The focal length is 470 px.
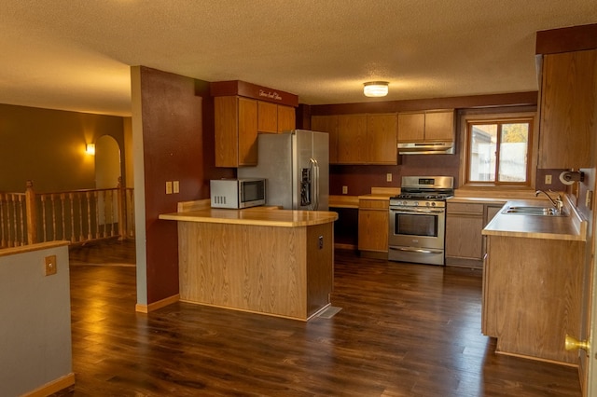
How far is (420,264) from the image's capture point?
20.5ft

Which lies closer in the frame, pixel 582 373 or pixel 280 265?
pixel 582 373

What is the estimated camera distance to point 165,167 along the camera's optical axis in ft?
14.7

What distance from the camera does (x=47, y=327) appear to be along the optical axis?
2670mm

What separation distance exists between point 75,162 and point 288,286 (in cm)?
609

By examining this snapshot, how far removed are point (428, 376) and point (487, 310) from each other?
73 cm

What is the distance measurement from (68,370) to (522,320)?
9.70 feet

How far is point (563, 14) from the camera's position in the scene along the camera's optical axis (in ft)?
9.14

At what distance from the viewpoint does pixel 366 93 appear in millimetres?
5168

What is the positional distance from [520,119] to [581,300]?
3761 millimetres

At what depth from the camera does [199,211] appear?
4.78 m

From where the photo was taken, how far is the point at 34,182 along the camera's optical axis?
25.6 ft

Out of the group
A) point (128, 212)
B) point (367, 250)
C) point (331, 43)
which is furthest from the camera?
point (128, 212)

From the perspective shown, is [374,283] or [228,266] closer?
[228,266]

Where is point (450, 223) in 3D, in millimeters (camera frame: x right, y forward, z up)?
(1970, 6102, -321)

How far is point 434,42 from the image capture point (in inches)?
134

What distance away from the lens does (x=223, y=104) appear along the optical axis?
5.01 metres

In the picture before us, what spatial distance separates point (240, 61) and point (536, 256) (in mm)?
2756

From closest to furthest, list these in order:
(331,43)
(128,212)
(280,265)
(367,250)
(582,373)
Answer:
(582,373) < (331,43) < (280,265) < (367,250) < (128,212)

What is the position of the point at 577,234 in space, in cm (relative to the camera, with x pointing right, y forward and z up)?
(180, 303, -23)

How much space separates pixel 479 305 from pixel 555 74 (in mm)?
2244

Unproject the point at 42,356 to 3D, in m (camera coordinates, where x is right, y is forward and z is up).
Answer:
(-1.45, 2.65, -0.89)

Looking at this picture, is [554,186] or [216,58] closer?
[216,58]
